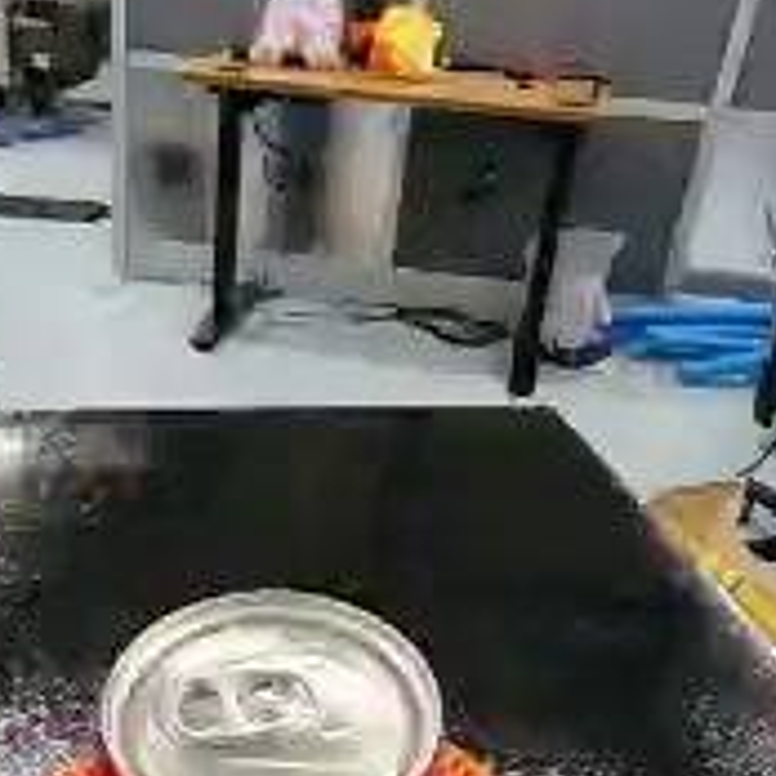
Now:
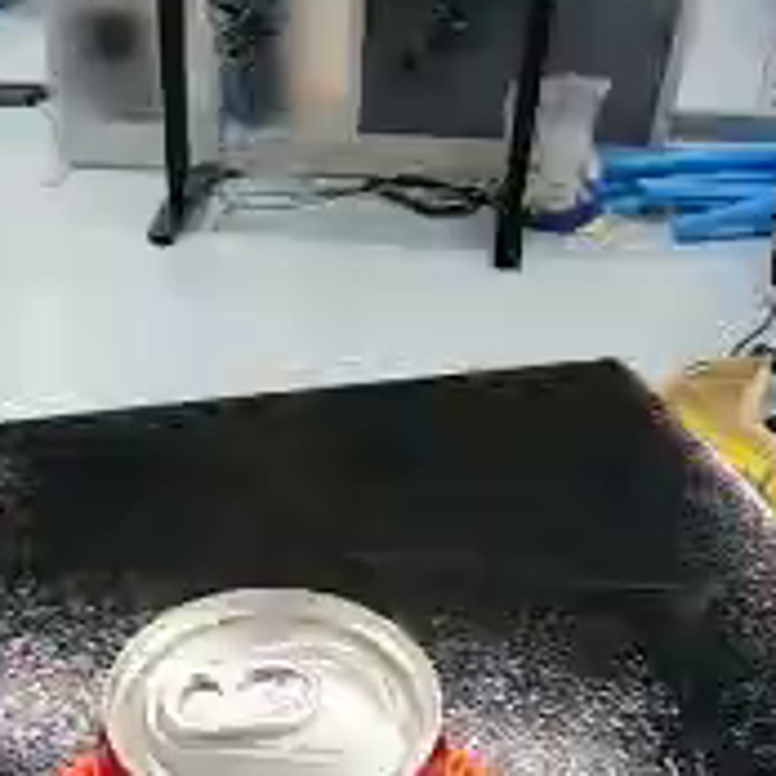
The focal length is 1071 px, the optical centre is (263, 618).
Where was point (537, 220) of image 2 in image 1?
[551, 355]
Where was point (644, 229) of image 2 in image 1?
[650, 371]
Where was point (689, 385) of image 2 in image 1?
[671, 499]
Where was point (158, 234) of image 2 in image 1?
[200, 340]
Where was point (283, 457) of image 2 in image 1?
[280, 447]
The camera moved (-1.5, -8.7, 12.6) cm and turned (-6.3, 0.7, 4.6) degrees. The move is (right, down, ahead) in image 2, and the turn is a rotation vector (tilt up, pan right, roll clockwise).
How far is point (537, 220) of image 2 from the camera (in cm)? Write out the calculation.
In image 1: (551, 355)
Lens distortion: small
Corrected for the turn = (551, 355) rotated by (6.3, -0.7, -4.6) degrees = (519, 204)
Disparity in x = 519 - 537 = -18 px
Pixels from centre = 519 - 263 = 256 px
Depth = (focal length * move right - pixels from centre * move ahead) / disparity = (1071 * (-1.5) - 256 * 12.6) / (-18) = (-1606.5 - 3225.6) / (-18) = -4832.1 / (-18) = 268.5 cm
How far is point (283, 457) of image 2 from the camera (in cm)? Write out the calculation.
In image 1: (280, 447)
Lens distortion: small
Corrected for the turn = (280, 447) rotated by (6.3, -0.7, -4.6) degrees = (248, 323)
Disparity in y = 323 - 457 = -134 px
Pixels from centre = 323 - 618 = -295 px
Depth = (focal length * move down - pixels from centre * move ahead) / disparity = (1071 * (-8.7) - (-295) * 12.6) / (-134) = (-9317.7 - (-3717)) / (-134) = -5600.7 / (-134) = 41.8 cm
